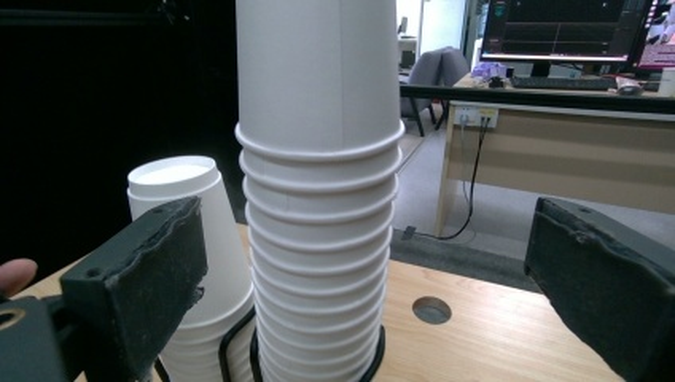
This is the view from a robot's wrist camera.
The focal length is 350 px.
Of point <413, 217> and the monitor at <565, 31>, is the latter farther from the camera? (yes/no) no
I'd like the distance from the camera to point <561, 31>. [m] approx. 1.503 m
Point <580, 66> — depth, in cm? approx. 156.6 cm
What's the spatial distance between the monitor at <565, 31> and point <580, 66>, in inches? approx. 7.2 in
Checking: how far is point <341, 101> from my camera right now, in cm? approx. 14.3 cm
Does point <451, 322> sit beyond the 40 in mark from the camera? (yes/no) no
